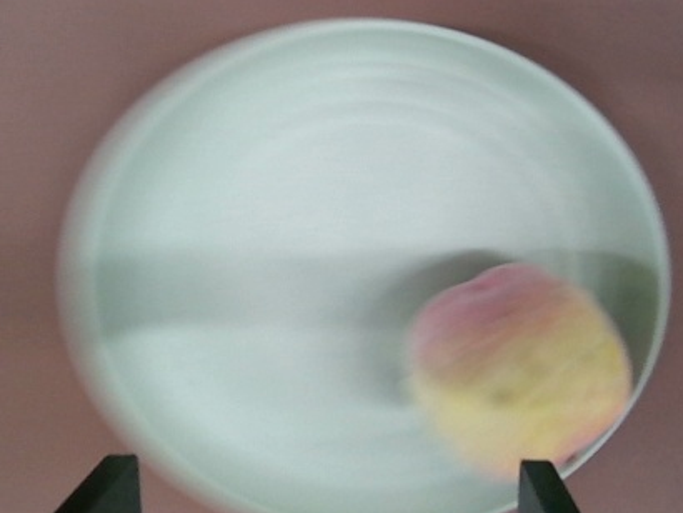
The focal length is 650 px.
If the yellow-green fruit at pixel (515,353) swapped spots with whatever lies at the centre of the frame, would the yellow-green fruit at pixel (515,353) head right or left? Left
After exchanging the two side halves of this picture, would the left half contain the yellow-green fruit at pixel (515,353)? Yes
